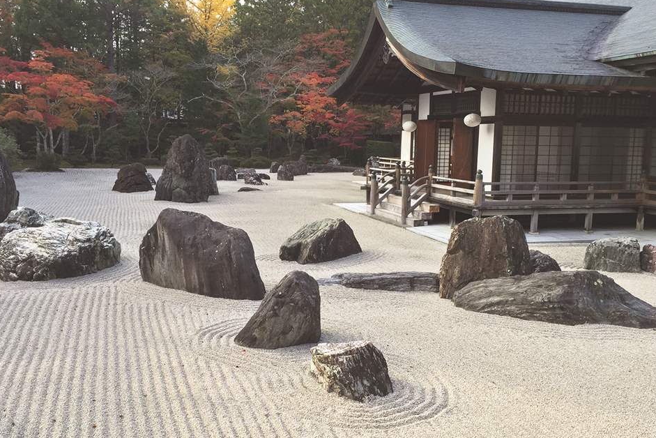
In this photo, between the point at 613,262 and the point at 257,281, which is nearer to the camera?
the point at 257,281

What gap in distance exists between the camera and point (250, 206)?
47.3 ft

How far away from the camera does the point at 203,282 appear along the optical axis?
242 inches

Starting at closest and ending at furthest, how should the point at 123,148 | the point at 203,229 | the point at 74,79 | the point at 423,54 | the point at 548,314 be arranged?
the point at 548,314 → the point at 203,229 → the point at 423,54 → the point at 74,79 → the point at 123,148

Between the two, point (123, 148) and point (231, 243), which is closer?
point (231, 243)

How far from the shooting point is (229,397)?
3.63 metres

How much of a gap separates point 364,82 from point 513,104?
13.8 ft

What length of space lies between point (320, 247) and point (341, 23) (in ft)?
85.4

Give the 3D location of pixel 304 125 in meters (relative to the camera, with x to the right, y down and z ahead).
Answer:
(-1.28, -5.16, 29.80)

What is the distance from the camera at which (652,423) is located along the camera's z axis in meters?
3.46

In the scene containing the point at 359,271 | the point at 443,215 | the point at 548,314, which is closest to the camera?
the point at 548,314

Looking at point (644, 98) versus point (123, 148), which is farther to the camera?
point (123, 148)

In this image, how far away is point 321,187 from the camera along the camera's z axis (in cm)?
2020

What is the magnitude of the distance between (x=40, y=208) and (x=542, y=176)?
38.6 ft

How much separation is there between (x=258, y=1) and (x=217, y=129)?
894 cm

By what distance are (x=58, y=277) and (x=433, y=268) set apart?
5104 mm

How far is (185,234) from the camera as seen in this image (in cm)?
636

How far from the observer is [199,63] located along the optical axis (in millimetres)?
29944

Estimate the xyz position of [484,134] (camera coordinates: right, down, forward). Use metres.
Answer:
(3.25, -1.76, 11.24)

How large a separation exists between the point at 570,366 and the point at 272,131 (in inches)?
1094

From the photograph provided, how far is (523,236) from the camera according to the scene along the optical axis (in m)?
6.38

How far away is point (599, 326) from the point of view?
5299mm

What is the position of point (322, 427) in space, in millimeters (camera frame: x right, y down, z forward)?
(-35, 1266, 3292)
